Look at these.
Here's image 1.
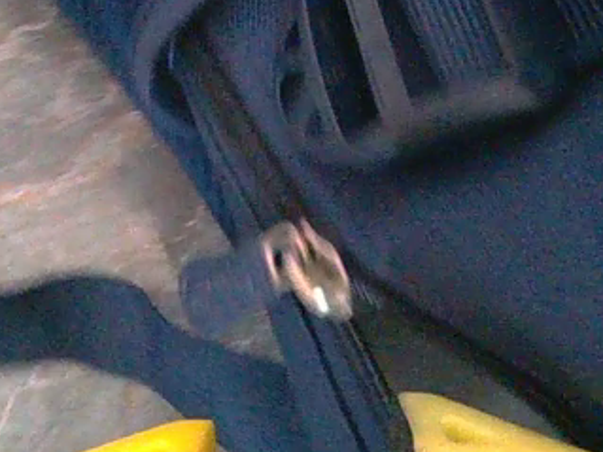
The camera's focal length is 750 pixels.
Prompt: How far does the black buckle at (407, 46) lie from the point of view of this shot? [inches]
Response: I'd estimate 3.9 in.

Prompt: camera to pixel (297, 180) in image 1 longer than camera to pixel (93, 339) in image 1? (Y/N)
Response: N

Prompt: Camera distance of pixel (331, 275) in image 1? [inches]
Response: 4.6 in.

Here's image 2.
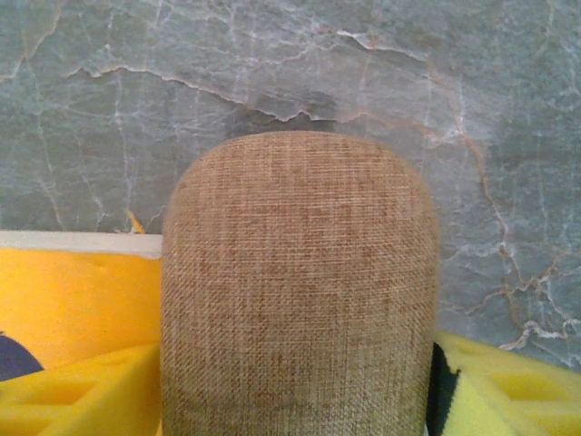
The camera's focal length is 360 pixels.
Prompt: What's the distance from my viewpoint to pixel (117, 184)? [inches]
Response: I'd say 3.8 in.

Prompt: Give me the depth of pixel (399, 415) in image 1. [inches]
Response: That's 3.5 in.

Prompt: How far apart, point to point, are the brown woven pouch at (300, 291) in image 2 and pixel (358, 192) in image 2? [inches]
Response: That's roughly 0.9 in.

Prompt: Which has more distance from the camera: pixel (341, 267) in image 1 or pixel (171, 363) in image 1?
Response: pixel (171, 363) in image 1

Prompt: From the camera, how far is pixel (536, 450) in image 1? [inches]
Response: Roughly 3.1 in from the viewpoint.

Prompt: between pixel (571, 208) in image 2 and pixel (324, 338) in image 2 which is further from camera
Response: Pixel (571, 208) in image 2 sits farther back.

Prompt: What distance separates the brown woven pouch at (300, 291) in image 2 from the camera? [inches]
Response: Roughly 2.8 in.

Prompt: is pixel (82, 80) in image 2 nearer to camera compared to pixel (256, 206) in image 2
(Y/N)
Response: N

